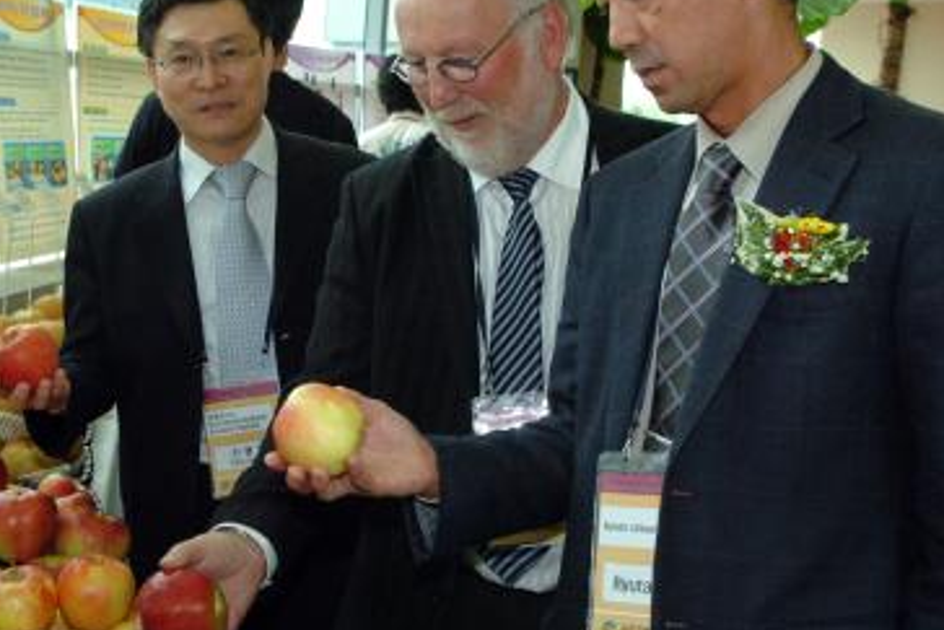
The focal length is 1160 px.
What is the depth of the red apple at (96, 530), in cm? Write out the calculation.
Edges: (54, 538), (129, 538)
True size: about 11.8 cm
Apparent size = 129 - 54 = 75 px
Depth = focal length * true size / apparent size = 1160 * 11.8 / 75 = 182.5 cm
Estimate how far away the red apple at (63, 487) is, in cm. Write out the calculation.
Edges: (36, 490), (76, 479)
True size: about 7.1 cm
Apparent size = sqrt((76 - 36)^2 + (490 - 479)^2) = 41 px
Depth = focal length * true size / apparent size = 1160 * 7.1 / 41 = 200.9 cm
